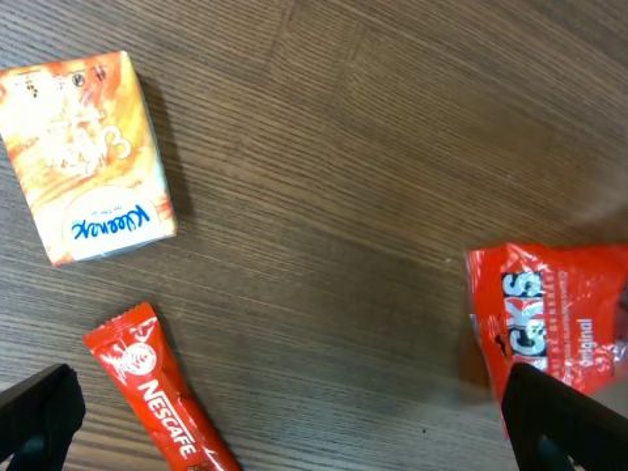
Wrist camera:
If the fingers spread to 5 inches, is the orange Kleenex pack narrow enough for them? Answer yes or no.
Yes.

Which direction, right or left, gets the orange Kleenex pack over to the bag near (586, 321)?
Right.

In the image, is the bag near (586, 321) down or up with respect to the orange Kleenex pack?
Down.

